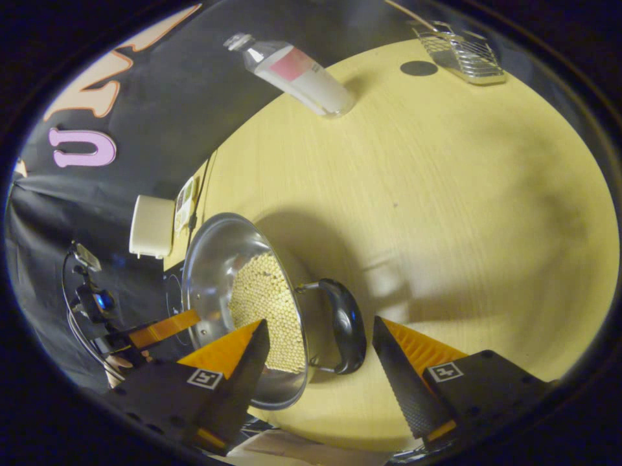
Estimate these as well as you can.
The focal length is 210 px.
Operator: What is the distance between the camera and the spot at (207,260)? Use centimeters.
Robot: The camera is 30.1 cm from the spot at (207,260).
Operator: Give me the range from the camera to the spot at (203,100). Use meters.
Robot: I'd estimate 0.315 m.
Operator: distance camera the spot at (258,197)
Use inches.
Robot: 12.7 in from the camera.
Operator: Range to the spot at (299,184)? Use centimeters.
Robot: The spot at (299,184) sits about 26.8 cm away.
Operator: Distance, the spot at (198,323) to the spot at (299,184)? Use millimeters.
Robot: The distance is about 315 mm.
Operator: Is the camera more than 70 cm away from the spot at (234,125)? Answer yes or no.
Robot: No
